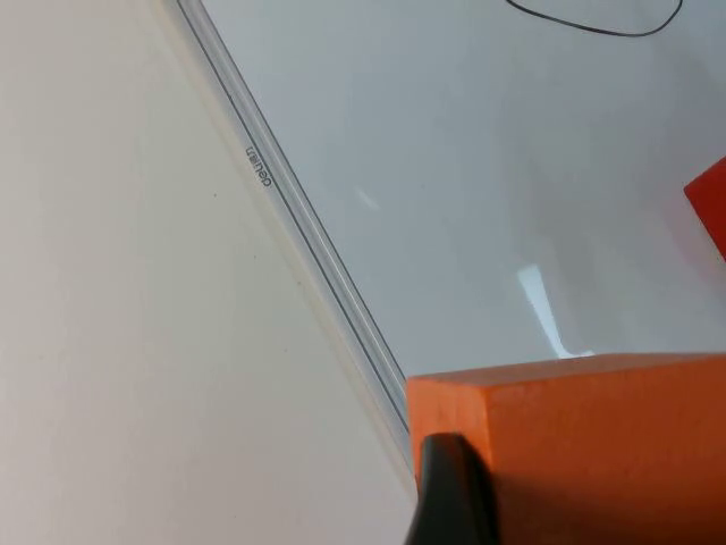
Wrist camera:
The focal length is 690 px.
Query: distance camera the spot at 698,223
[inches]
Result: 14.2
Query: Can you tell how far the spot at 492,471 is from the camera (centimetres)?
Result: 10.9
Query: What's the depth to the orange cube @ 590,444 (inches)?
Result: 4.3
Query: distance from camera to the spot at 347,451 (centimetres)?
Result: 32.5
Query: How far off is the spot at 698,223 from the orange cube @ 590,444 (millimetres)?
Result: 290
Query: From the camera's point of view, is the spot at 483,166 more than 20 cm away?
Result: Yep
